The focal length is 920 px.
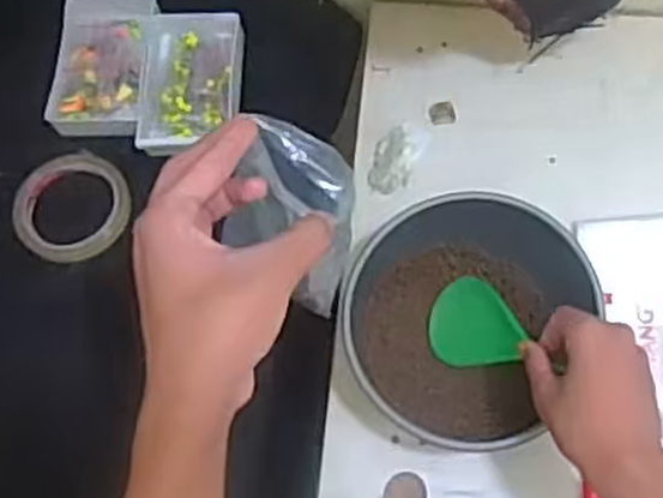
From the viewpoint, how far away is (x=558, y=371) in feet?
2.08

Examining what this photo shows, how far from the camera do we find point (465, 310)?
0.76 metres

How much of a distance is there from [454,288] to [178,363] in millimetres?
367

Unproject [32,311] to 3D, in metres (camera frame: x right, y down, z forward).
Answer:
(-0.247, 0.048, 0.848)

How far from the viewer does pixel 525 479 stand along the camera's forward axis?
0.76 meters

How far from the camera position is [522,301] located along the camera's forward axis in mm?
794

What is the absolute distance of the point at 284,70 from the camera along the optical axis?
93.0 centimetres

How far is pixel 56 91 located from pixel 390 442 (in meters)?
0.44

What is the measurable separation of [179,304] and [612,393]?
0.926ft

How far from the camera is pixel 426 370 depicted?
0.76 m

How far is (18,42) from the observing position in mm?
902

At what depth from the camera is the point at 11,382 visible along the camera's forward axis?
2.756 feet

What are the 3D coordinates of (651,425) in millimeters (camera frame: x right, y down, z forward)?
(201, 111, 573)

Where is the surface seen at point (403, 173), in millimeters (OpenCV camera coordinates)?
(67, -69, 838)

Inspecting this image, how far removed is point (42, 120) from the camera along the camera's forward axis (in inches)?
34.70

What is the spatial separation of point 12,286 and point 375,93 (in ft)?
1.19

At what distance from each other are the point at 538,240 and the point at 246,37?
0.35 metres
